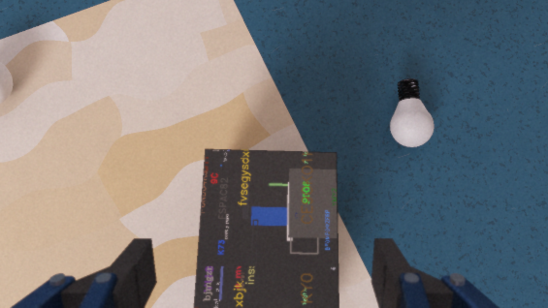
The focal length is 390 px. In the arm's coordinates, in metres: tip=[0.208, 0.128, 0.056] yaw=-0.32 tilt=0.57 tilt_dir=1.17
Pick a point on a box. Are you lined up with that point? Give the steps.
Box: pixel (268, 231)
Going straight down, the gripper lands at: (264, 254)
Gap right in the image ≈ 0.002 m
Gap up in the image ≈ 0.012 m
Image right, in the arm's axes = (cos(yaw), sin(yaw)) = (cos(-0.32), sin(-0.32)) = (0.949, -0.315)
Image up, in the arm's axes = (-sin(yaw), cos(yaw)) = (0.315, 0.949)
Move = gap right * image right + gap up * image up = 0.002 * (0.949, -0.315) + 0.012 * (0.315, 0.949) = (0.006, 0.011) m
Goal = tip + move = (0.208, 0.128) + (0.006, 0.011) = (0.214, 0.139) m
Distance to move = sqrt(0.006^2 + 0.011^2) = 0.013 m
Lined up (within 0.02 m)? 0.013 < 0.02, so yes
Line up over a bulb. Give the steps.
Bulb: pixel (410, 116)
Going straight down, the gripper lands at: (264, 254)
Gap right in the image ≈ 0.107 m
Gap up in the image ≈ 0.097 m
Image right, in the arm's axes = (cos(yaw), sin(yaw)) = (cos(-0.32), sin(-0.32)) = (0.949, -0.315)
Image up, in the arm's axes = (-sin(yaw), cos(yaw)) = (0.315, 0.949)
Move = gap right * image right + gap up * image up = 0.107 * (0.949, -0.315) + 0.097 * (0.315, 0.949) = (0.132, 0.058) m
Goal = tip + move = (0.208, 0.128) + (0.132, 0.058) = (0.340, 0.186) m
Distance to move = sqrt(0.132^2 + 0.058^2) = 0.144 m
Lined up before the move (within 0.02 m)? 0.144 >= 0.02, so no
